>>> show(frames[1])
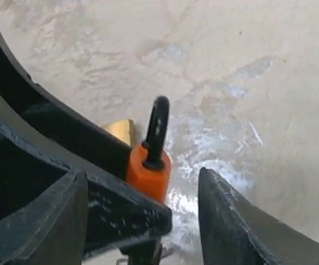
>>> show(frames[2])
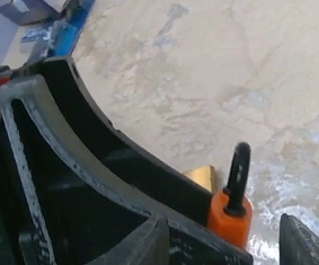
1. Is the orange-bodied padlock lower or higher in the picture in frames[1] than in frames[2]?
Higher.
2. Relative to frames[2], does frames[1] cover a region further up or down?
Down.
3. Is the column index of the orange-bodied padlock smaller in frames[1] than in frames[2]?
Yes.
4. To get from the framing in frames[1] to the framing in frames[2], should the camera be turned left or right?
Left.
